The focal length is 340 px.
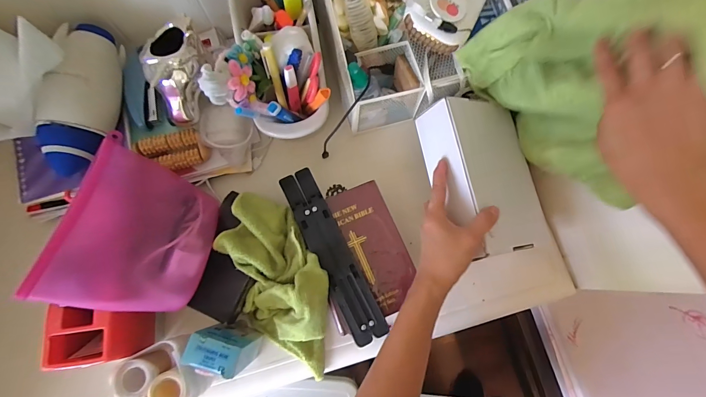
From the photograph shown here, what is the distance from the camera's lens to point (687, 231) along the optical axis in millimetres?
262

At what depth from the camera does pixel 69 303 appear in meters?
0.342

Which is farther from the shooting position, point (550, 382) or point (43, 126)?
point (550, 382)

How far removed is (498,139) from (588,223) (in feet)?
0.524

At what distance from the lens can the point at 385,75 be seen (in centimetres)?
50.9

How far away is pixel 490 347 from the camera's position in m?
1.166

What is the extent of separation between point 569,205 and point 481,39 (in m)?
0.251

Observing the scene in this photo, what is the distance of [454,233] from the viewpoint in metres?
0.374

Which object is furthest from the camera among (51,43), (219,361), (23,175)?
(23,175)

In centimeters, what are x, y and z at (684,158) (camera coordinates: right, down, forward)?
(25.5, -3.1, 26.4)

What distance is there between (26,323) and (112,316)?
0.385m

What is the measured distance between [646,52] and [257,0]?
43.3 centimetres

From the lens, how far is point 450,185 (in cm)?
42.7

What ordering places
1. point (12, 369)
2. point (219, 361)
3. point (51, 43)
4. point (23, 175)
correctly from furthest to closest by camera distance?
point (12, 369)
point (23, 175)
point (51, 43)
point (219, 361)

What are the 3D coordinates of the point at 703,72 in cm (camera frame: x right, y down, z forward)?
(26.8, -9.6, 26.3)

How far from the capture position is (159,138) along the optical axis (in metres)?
0.472

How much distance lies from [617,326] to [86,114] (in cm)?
102.0

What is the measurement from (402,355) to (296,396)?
72.4 centimetres

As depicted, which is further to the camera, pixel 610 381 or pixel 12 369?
pixel 610 381

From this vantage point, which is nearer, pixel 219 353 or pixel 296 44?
pixel 219 353

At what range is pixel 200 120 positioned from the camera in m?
0.469

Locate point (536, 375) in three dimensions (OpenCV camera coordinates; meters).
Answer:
(0.437, 0.422, 0.816)

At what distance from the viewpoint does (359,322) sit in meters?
0.418
